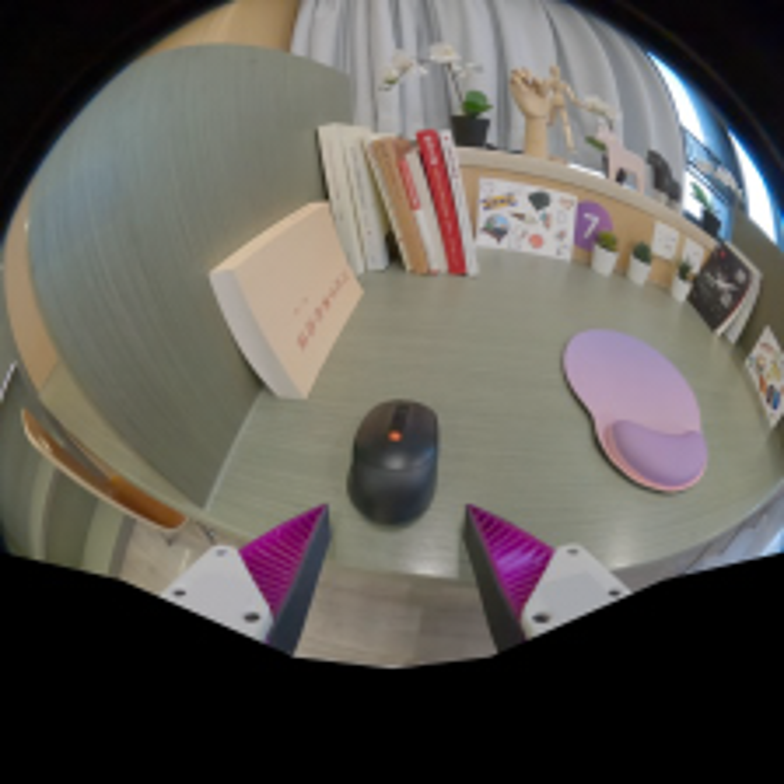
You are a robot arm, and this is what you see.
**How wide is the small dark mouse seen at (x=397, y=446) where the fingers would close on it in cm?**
Somewhere near 5.7 centimeters.

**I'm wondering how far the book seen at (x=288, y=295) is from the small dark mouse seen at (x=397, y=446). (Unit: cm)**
I get 18.3 centimeters.

